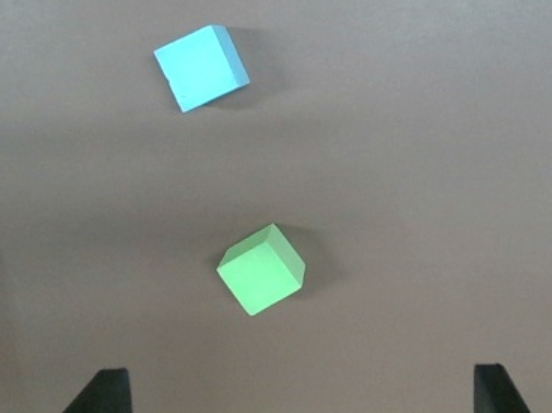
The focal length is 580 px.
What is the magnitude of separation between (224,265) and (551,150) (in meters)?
0.35

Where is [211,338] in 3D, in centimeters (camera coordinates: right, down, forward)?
(-6.9, 14.6, 67.0)

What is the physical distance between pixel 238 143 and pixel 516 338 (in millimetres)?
368

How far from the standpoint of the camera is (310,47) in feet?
1.85

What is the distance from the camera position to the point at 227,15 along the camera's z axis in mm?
568

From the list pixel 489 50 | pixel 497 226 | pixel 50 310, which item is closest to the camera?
pixel 489 50

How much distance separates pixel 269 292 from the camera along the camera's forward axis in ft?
1.90

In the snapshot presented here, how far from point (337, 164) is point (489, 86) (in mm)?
172

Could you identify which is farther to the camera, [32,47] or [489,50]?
[32,47]

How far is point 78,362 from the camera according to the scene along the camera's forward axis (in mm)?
701

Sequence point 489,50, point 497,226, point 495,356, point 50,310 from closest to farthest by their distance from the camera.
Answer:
point 489,50 → point 497,226 → point 495,356 → point 50,310

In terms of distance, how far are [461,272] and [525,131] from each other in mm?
164

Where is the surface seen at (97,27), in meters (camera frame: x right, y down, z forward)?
(-0.176, -0.178, 0.588)

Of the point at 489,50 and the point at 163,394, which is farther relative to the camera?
the point at 163,394

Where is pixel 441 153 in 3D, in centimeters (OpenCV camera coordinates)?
(16.9, -5.4, 57.7)

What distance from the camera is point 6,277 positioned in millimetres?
680

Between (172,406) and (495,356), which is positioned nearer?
(495,356)

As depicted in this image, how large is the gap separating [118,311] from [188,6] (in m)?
0.34

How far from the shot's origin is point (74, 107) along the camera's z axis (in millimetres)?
614

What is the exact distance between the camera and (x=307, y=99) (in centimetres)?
58.0

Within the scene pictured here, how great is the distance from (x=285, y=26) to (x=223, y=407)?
0.43 meters

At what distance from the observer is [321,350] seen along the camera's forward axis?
2.158ft

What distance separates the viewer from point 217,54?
0.52 meters
